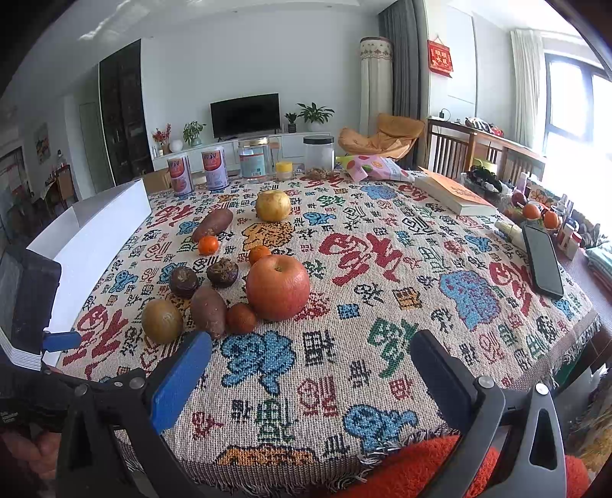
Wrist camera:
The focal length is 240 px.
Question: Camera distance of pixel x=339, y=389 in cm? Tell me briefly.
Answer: In camera coordinates, pixel x=339, y=389 has a depth of 17.9 cm.

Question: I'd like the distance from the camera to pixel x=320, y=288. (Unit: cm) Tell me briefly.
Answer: The camera's distance to pixel x=320, y=288 comes out to 28.0 cm.

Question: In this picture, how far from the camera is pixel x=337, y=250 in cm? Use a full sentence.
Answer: Seen from the camera, pixel x=337, y=250 lies at a depth of 34.3 cm.

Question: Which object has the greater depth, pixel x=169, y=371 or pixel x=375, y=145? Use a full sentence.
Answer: Of the pair pixel x=169, y=371 and pixel x=375, y=145, the one farther out is pixel x=375, y=145.

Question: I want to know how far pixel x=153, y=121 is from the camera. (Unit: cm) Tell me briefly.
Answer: Pixel x=153, y=121 is at a depth of 219.4 cm.

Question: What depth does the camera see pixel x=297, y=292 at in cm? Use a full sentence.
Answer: The estimated depth of pixel x=297, y=292 from the camera is 22.4 cm.

